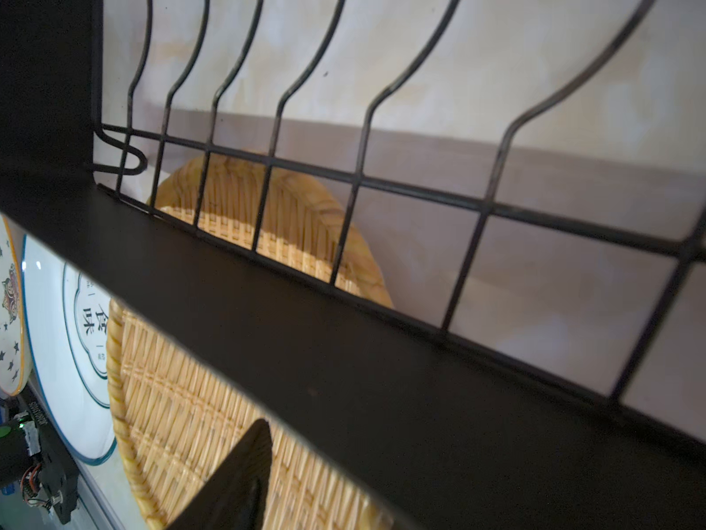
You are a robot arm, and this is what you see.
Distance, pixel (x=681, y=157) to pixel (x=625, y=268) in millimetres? 26 mm
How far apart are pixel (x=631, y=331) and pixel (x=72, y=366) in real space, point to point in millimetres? 394 mm
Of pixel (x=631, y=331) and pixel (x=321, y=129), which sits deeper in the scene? pixel (x=321, y=129)
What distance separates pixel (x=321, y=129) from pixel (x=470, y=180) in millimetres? 59 mm
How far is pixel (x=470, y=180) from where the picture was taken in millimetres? 91 mm
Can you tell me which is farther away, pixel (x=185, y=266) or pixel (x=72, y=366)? pixel (x=72, y=366)
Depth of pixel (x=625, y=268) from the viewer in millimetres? 76 mm
